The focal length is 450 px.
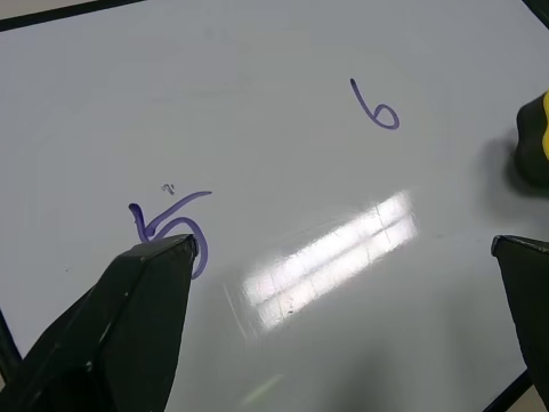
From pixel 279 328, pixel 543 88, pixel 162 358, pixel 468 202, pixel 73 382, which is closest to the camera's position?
pixel 73 382

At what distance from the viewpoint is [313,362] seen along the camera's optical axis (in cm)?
12.7

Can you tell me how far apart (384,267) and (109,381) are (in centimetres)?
10.4

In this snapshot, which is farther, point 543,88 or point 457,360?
point 543,88

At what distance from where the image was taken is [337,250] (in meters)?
0.147

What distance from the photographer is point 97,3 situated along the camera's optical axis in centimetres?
16.7

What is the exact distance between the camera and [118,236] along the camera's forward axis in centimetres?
13.0

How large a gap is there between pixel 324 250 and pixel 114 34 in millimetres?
105

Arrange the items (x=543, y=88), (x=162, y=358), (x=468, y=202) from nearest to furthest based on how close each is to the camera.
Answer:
(x=162, y=358)
(x=468, y=202)
(x=543, y=88)

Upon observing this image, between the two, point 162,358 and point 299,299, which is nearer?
point 162,358

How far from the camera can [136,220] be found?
134mm

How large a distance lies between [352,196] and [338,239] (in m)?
0.018

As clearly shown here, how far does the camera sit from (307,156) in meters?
0.161

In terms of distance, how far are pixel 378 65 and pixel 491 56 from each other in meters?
0.070

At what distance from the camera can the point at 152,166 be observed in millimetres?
144

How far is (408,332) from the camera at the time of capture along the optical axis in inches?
5.41

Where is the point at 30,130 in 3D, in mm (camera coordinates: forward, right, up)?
(138, -72, 22)

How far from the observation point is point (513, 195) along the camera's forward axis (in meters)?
0.176

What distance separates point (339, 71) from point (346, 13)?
37mm

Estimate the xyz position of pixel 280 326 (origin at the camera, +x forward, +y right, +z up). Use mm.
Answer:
(130, 2, -35)

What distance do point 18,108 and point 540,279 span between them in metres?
0.147

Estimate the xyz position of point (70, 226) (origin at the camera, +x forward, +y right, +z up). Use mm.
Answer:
(128, -56, -6)

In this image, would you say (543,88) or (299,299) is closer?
(299,299)
